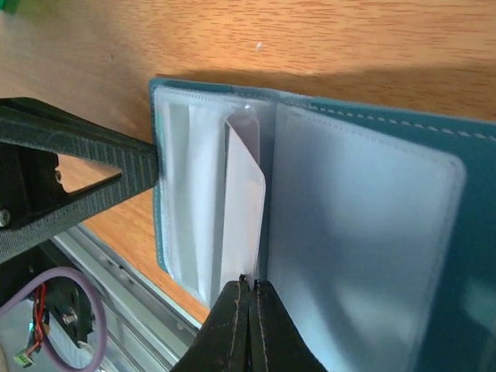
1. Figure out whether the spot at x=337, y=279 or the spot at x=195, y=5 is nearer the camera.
The spot at x=337, y=279
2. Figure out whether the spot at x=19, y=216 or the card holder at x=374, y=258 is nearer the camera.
The card holder at x=374, y=258
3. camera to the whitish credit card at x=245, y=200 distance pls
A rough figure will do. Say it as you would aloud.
One hundred ten millimetres
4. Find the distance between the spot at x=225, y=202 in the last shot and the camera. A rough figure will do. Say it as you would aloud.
One hundred twenty-five millimetres
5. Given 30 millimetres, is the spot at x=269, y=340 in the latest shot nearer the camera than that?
No
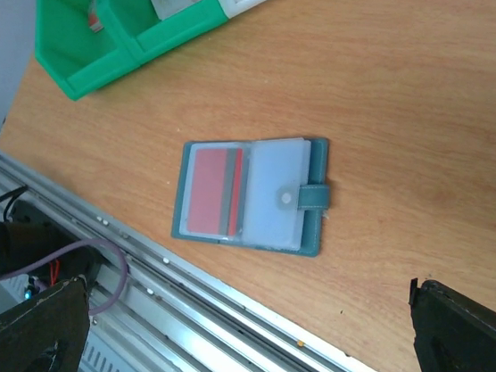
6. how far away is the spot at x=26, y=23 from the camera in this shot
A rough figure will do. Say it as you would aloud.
Six hundred five millimetres
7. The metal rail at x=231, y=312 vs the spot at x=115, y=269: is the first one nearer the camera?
Yes
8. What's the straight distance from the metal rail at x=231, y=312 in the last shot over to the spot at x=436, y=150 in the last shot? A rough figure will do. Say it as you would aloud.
Two hundred twenty-seven millimetres
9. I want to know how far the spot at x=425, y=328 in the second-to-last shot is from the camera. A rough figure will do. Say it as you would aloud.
Ninety-one millimetres
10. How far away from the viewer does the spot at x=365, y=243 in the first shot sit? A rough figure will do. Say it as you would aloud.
Ninety-eight millimetres
